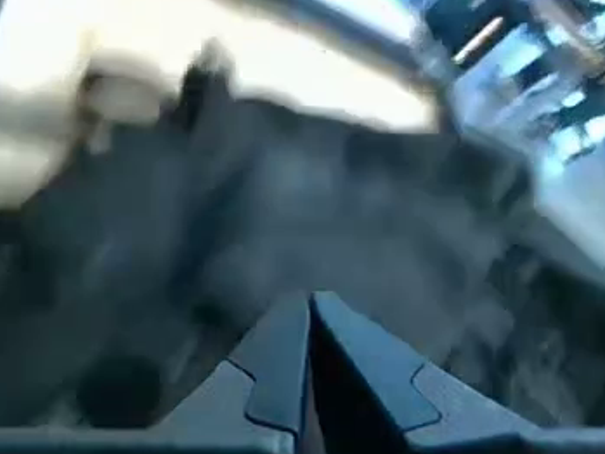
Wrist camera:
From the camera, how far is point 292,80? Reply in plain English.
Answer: The distance between the camera and point 292,80 comes out to 21.3 inches.
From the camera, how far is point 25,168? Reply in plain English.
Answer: The distance between the camera and point 25,168 comes out to 11.6 inches.
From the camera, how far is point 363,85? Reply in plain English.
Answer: The distance between the camera and point 363,85 comes out to 25.0 inches.
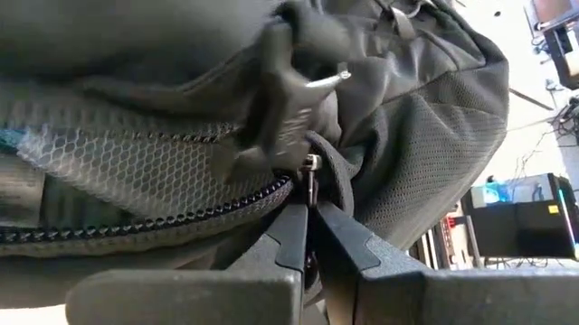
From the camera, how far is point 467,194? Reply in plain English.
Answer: The distance between the camera and point 467,194 comes out to 85.4 inches.
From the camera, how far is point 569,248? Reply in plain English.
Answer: The distance between the camera and point 569,248 comes out to 66.1 inches.
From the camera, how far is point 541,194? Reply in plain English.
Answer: The distance between the camera and point 541,194 comes out to 72.4 inches.
